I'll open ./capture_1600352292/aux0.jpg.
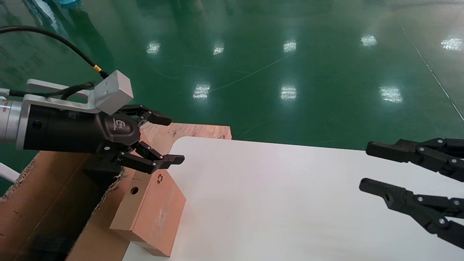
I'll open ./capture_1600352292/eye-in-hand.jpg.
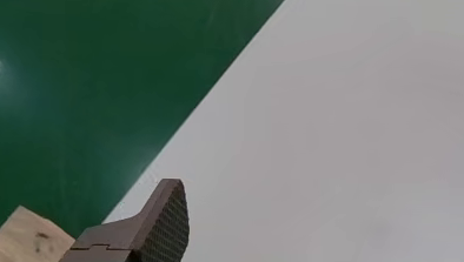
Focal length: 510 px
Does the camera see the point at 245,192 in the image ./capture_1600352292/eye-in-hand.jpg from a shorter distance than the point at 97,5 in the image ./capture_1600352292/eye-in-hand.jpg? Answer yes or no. yes
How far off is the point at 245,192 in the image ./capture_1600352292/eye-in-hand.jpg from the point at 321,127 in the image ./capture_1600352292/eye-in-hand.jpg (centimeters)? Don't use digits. nine centimetres
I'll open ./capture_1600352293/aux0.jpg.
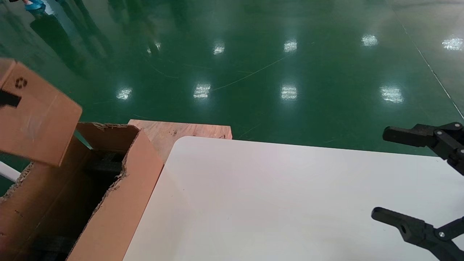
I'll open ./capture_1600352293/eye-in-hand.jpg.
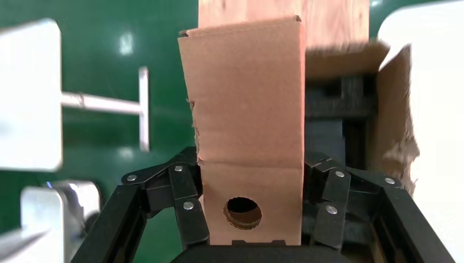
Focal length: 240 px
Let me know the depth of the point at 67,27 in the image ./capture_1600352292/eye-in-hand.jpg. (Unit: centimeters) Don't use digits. fifty-six centimetres
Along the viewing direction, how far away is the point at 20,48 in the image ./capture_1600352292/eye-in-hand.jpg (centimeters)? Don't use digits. fifty-six centimetres
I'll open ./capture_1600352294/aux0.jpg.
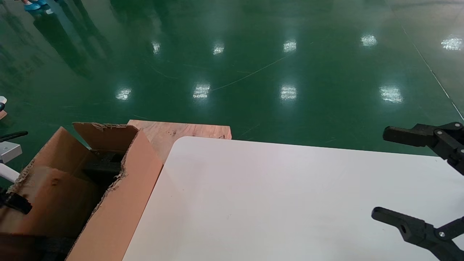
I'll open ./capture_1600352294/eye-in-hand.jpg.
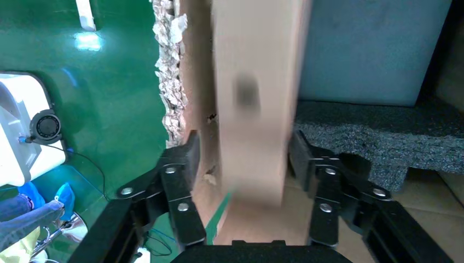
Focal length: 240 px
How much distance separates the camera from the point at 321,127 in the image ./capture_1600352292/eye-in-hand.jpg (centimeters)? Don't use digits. forty-eight centimetres
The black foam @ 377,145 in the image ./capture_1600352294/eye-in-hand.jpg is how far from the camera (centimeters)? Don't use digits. twenty-five centimetres
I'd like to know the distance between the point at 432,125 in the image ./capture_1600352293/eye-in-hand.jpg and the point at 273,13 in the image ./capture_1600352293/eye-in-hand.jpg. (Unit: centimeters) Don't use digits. thirty-seven centimetres
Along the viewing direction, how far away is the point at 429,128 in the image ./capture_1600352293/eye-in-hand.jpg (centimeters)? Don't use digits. forty-three centimetres
